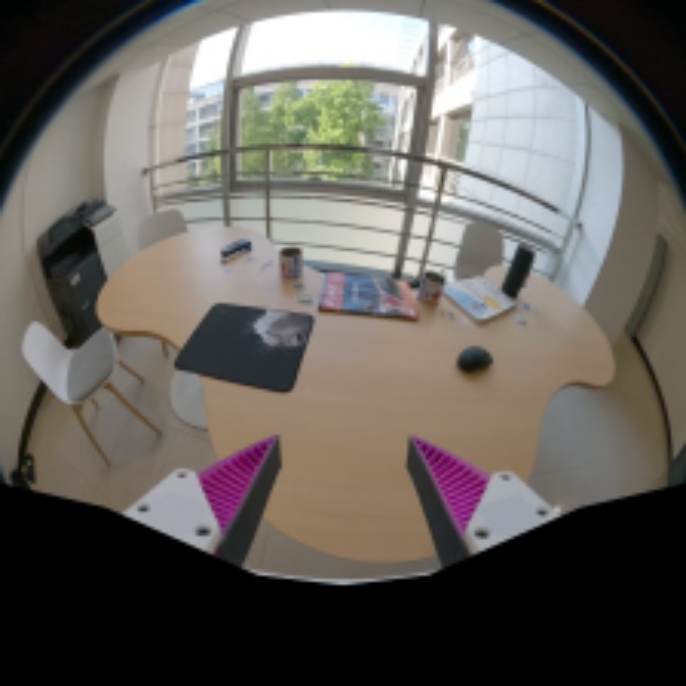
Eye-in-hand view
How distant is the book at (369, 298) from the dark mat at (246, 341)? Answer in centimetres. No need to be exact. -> 37
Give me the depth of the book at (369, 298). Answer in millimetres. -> 771
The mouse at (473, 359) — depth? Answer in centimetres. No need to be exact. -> 58
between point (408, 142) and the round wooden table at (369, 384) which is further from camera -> point (408, 142)
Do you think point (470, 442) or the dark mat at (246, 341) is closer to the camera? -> point (470, 442)
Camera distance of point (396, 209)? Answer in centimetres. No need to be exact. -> 186
